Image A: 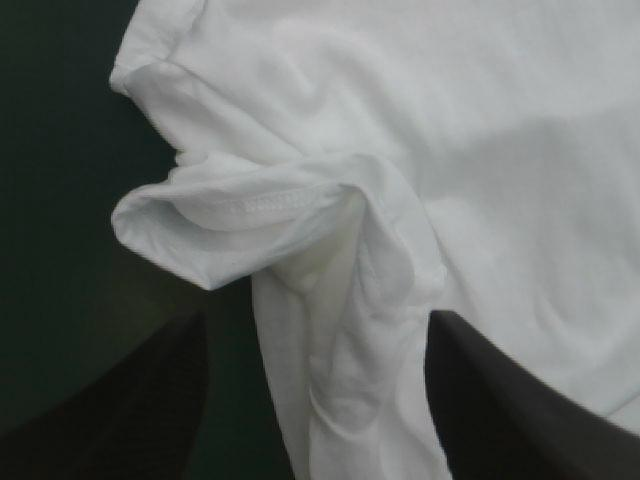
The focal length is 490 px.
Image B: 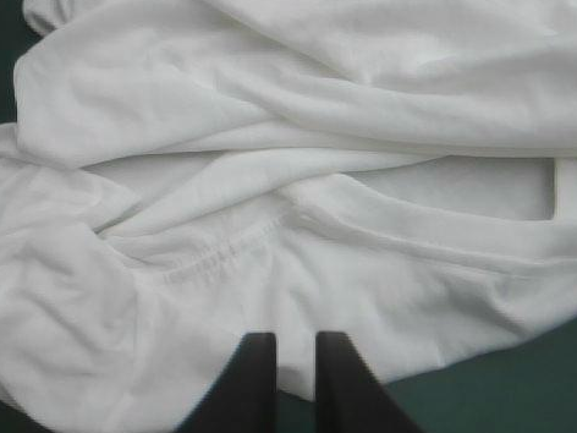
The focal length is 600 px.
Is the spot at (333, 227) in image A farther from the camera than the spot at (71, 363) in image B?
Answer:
Nope.
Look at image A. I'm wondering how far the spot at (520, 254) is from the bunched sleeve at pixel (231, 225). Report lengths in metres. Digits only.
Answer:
0.123
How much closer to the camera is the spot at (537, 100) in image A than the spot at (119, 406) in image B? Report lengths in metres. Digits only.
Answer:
0.052
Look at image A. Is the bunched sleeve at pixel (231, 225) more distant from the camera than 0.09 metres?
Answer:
Yep.
